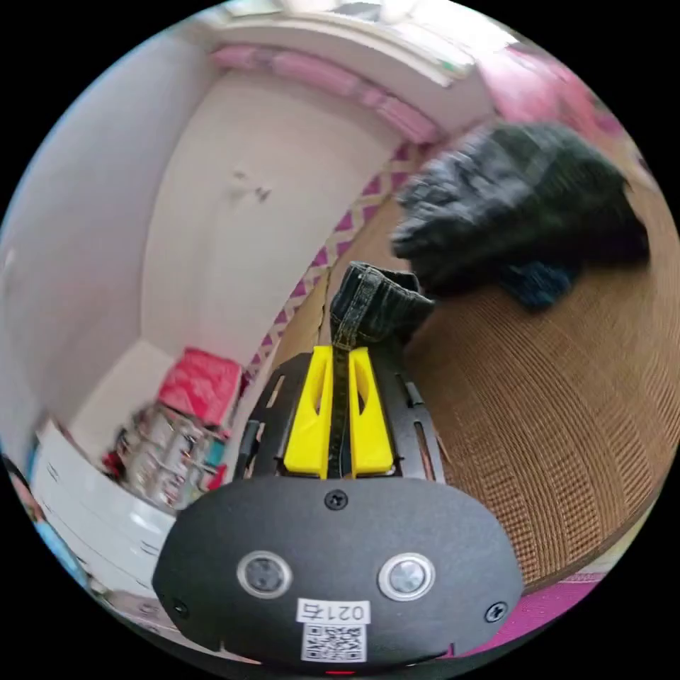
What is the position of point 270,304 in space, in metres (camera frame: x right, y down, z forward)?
(-0.717, -0.411, 1.916)

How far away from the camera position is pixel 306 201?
135.4 cm

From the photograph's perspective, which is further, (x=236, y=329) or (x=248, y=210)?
(x=236, y=329)

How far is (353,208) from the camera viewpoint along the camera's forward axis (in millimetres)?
1344

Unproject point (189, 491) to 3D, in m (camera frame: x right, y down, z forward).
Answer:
(-1.657, 1.568, 1.455)

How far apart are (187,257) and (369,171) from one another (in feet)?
6.142

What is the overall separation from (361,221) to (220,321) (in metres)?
1.779

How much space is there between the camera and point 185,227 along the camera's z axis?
139.0 cm

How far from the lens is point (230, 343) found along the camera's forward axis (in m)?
2.203

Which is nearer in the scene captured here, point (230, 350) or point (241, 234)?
point (241, 234)

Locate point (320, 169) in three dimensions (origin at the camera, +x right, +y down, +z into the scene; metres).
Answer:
(-0.166, -1.352, 1.192)

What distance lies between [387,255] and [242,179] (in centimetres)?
156.0

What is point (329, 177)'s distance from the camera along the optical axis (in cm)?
123.1

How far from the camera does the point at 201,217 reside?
1.362m

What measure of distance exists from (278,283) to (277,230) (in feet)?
1.610

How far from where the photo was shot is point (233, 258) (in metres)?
1.622

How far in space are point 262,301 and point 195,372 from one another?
1283 millimetres

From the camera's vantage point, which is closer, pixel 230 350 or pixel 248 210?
pixel 248 210

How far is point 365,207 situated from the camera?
4.331ft

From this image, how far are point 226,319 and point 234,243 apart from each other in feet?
2.756

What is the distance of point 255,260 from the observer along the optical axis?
1.645m
